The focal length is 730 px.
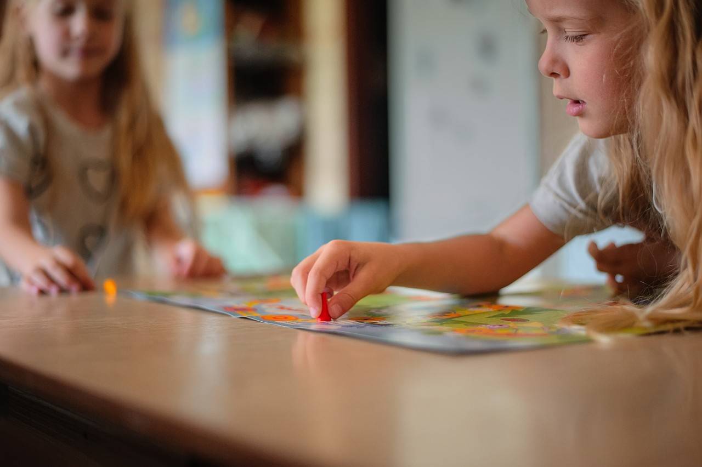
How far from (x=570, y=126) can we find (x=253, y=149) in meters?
2.80

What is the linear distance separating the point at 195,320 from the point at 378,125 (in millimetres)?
2952

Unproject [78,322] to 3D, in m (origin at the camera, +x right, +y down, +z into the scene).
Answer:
(-0.25, 0.08, 0.66)

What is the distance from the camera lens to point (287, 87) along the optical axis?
3.67m

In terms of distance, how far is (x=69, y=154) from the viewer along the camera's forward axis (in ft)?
4.56

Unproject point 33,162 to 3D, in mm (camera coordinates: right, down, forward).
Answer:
(-569, -127, 1300)

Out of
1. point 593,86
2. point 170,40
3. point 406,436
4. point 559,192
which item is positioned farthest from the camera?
point 170,40

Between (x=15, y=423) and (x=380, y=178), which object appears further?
(x=380, y=178)

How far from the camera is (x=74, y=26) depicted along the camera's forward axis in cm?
127

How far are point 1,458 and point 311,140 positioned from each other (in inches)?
124

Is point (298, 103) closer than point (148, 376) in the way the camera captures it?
No

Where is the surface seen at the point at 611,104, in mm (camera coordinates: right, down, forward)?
(245, -122, 683)

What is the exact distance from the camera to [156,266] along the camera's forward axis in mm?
1579

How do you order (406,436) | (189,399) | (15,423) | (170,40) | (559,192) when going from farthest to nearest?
1. (170,40)
2. (559,192)
3. (15,423)
4. (189,399)
5. (406,436)

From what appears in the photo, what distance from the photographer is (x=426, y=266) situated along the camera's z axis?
0.75 meters

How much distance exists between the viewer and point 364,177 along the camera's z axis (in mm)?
3490

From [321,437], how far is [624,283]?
0.63 meters

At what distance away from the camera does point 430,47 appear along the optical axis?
3.17 m

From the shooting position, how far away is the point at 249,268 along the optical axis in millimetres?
3377

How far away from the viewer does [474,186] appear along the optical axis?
302 cm

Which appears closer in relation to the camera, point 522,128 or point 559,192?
point 559,192

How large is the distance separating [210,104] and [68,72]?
2.10 metres

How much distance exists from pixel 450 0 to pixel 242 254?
147 centimetres
